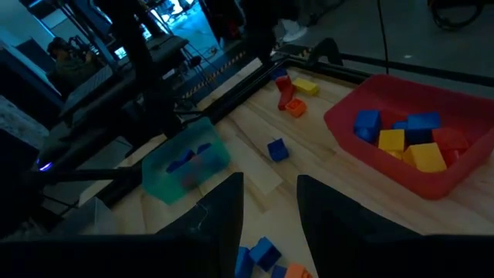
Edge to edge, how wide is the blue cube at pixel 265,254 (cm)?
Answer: 3.6 cm
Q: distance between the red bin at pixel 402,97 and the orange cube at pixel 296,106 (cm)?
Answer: 19.8 cm
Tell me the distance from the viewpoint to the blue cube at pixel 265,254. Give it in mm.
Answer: 322 mm
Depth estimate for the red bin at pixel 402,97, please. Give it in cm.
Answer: 38.9 cm
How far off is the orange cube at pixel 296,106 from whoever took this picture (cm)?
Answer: 52.8 cm
